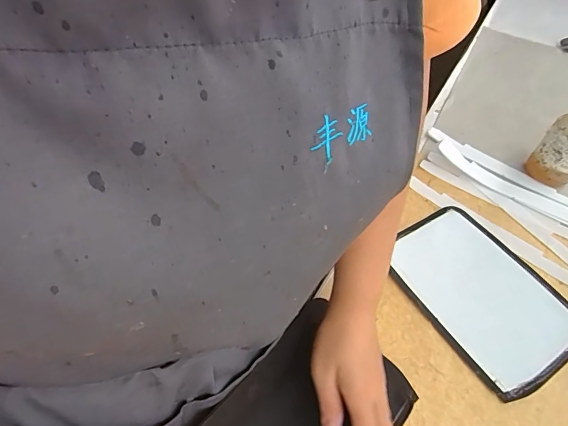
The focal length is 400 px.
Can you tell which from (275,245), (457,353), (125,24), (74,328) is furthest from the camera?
(457,353)

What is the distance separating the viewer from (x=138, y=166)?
14.5 cm

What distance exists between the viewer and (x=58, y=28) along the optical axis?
0.390 ft

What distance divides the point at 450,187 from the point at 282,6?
1.541 ft

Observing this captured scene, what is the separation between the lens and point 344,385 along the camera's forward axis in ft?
1.09

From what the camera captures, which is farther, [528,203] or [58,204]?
[528,203]

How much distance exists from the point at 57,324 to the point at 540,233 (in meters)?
0.54

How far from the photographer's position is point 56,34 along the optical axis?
0.12 meters

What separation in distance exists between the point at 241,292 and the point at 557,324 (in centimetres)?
40.5

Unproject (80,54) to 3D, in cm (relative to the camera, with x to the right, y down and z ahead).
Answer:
(-5.8, -4.6, 12.6)

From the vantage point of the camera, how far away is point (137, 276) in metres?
0.15

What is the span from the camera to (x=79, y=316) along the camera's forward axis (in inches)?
5.88

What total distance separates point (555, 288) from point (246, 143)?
18.07 inches

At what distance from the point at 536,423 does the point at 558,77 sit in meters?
0.65

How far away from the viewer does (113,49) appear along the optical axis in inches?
5.08

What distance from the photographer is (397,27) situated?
0.18 metres

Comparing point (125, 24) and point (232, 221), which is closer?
point (125, 24)

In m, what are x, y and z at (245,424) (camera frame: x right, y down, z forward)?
(-0.031, 0.184, 0.352)

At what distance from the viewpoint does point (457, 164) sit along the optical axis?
0.58 metres

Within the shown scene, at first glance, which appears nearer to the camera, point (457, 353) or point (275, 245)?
point (275, 245)

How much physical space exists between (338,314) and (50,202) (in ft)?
0.83

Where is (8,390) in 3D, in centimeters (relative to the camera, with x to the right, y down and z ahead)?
(-17.6, 11.6, 28.2)

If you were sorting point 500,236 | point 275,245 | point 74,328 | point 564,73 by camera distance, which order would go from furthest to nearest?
point 564,73 → point 500,236 → point 275,245 → point 74,328
